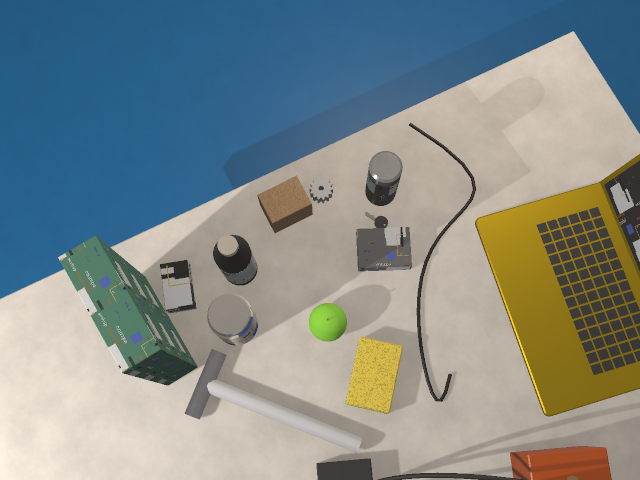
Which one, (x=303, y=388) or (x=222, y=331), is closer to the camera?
(x=222, y=331)

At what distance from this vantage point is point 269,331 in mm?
1249

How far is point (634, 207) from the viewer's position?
122.2cm

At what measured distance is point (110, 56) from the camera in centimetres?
234.2

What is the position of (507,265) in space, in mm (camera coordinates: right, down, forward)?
(314, 43, 1260)

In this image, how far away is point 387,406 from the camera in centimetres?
119.1

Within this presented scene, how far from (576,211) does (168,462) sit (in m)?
0.795

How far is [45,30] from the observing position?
2.367 m

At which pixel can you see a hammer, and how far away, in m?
[261, 406], 1.195 m

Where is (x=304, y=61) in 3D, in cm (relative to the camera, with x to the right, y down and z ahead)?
(-4.8, -55.4, 233.1)

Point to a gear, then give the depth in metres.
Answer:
(321, 186), 1.291 metres

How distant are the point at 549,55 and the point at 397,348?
1.996 feet

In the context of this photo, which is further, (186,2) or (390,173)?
(186,2)

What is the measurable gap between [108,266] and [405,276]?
50.8 cm

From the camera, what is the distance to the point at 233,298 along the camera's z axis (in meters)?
1.146

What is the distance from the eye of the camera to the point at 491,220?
4.198 ft

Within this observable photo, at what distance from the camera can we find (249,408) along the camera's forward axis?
3.935ft

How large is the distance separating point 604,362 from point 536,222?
0.254 metres

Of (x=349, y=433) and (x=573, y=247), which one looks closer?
(x=349, y=433)
